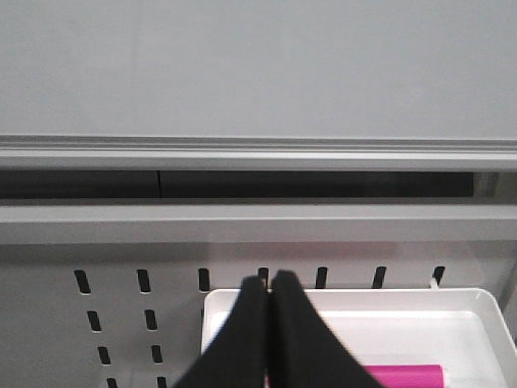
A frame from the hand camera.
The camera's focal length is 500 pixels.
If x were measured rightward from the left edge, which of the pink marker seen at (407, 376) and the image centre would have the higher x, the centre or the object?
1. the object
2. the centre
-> 1
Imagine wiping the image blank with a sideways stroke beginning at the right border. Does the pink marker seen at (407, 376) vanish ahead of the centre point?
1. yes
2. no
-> 1
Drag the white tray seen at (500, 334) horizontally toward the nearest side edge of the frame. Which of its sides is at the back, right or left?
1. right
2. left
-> 2
